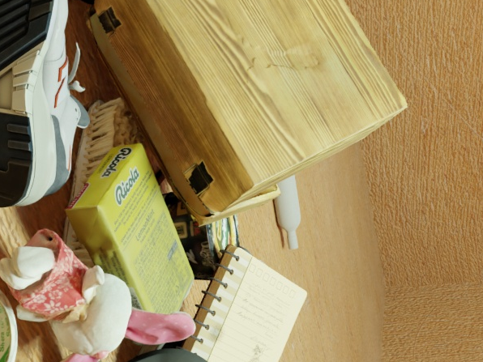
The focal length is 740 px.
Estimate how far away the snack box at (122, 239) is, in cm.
76.0
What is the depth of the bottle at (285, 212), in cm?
162.7
